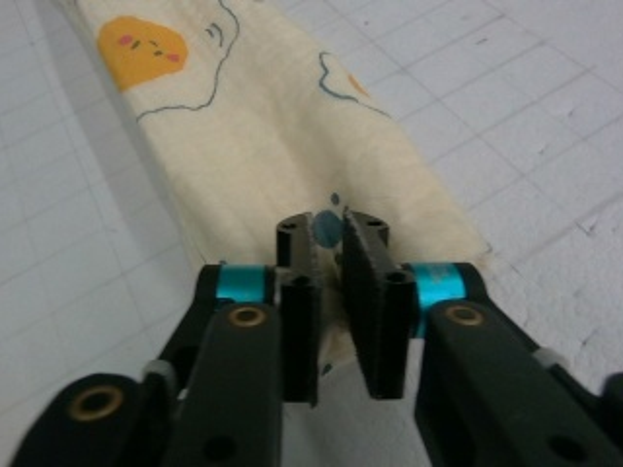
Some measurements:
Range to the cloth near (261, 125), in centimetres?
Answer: ~13.9 centimetres
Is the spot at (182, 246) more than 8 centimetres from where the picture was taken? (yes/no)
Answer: yes
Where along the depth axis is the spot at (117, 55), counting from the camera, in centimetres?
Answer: ~15.7 centimetres
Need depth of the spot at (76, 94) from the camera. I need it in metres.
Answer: ~0.168 metres
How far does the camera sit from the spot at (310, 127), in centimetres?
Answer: ~12.9 centimetres
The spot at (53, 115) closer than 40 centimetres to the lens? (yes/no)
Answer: yes
